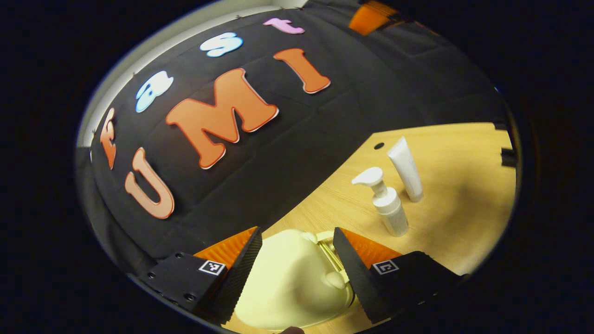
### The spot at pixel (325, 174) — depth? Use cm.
About 67.7 cm from the camera.

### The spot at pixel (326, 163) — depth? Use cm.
About 66.9 cm from the camera.

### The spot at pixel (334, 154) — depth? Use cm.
About 67.8 cm from the camera.

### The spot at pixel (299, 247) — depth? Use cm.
About 25.4 cm from the camera.

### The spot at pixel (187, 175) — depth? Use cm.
About 46.6 cm from the camera.

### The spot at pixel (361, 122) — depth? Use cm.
About 71.8 cm from the camera.

